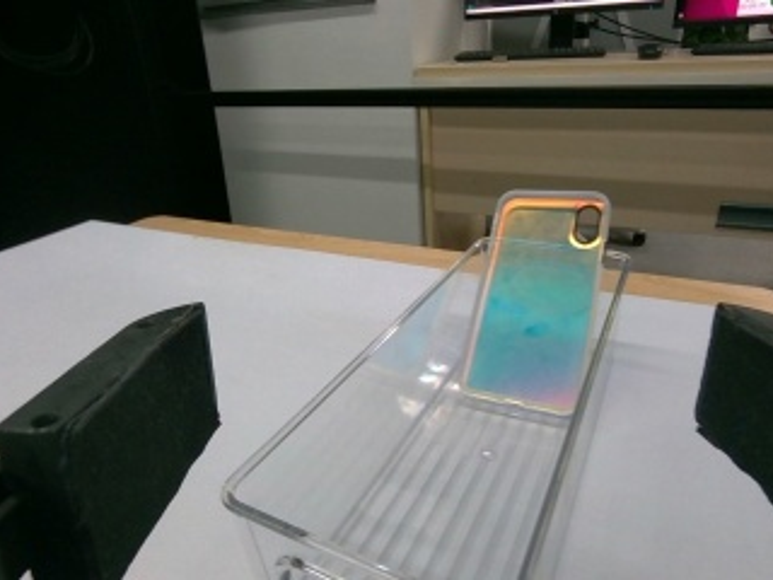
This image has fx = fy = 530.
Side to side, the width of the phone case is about 6.8 cm.
